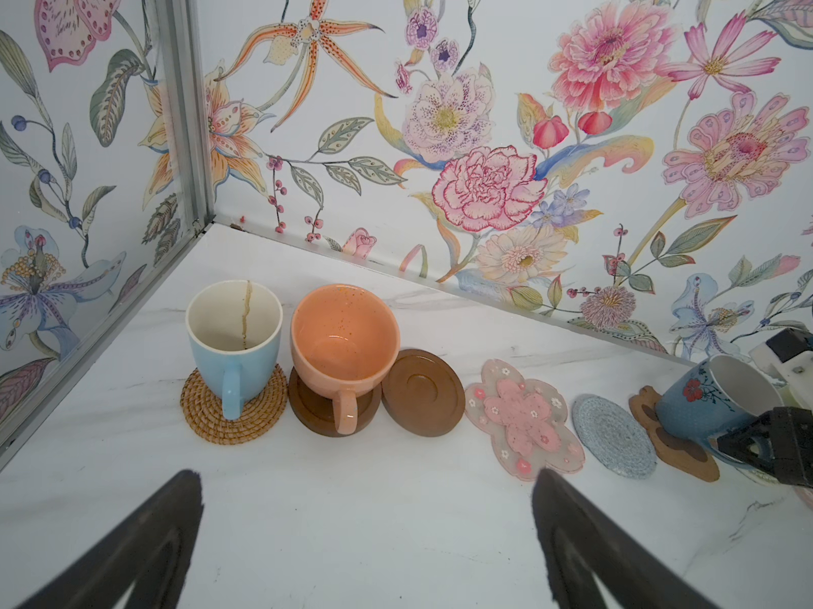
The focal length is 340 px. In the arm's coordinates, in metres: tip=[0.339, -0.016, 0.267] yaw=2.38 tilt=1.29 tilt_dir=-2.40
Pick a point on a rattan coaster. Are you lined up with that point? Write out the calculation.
Rattan coaster: pixel (211, 421)
Where the gripper would land if lowered vertically: below the picture
Offset right in the picture: about -0.102 m
Offset up in the picture: about 0.139 m
Picture right, in the arm's axes = (cos(yaw), sin(yaw)) = (cos(2.38), sin(2.38)) = (-0.724, 0.690)
Picture up, in the arm's axes = (-sin(yaw), cos(yaw)) = (-0.690, -0.724)
Move = offset right * picture right + offset up * picture up = -0.102 * (-0.724, 0.690) + 0.139 * (-0.690, -0.724) = (-0.022, -0.171) m
Target = tip + move = (0.339, -0.016) + (-0.022, -0.171) = (0.317, -0.187) m
Length of the move = sqrt((-0.022)^2 + (-0.171)^2) = 0.172 m
Lined up (within 0.02 m)? 0.172 >= 0.02, so no
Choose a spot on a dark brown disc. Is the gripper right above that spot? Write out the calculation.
Dark brown disc: pixel (311, 416)
Where the gripper would land if lowered vertically: below the picture
Offset right in the picture: about -0.002 m
Offset up in the picture: about 0.153 m
Picture right, in the arm's axes = (cos(yaw), sin(yaw)) = (cos(2.38), sin(2.38)) = (-0.724, 0.690)
Picture up, in the arm's axes = (-sin(yaw), cos(yaw)) = (-0.690, -0.724)
Move = offset right * picture right + offset up * picture up = -0.002 * (-0.724, 0.690) + 0.153 * (-0.690, -0.724) = (-0.104, -0.112) m
Target = tip + move = (0.339, -0.016) + (-0.104, -0.112) = (0.235, -0.128) m
Length of the move = sqrt((-0.104)^2 + (-0.112)^2) = 0.153 m
Lined up (within 0.02 m)? 0.153 >= 0.02, so no
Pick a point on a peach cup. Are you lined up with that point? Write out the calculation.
Peach cup: pixel (343, 343)
Where the gripper would land if lowered vertically: below the picture
Offset right in the picture: about 0.026 m
Offset up in the picture: about 0.243 m
Picture right, in the arm's axes = (cos(yaw), sin(yaw)) = (cos(2.38), sin(2.38)) = (-0.724, 0.690)
Picture up, in the arm's axes = (-sin(yaw), cos(yaw)) = (-0.690, -0.724)
Move = offset right * picture right + offset up * picture up = 0.026 * (-0.724, 0.690) + 0.243 * (-0.690, -0.724) = (-0.186, -0.158) m
Target = tip + move = (0.339, -0.016) + (-0.186, -0.158) = (0.153, -0.174) m
Length of the move = sqrt((-0.186)^2 + (-0.158)^2) = 0.244 m
Lined up (within 0.02 m)? 0.244 >= 0.02, so no
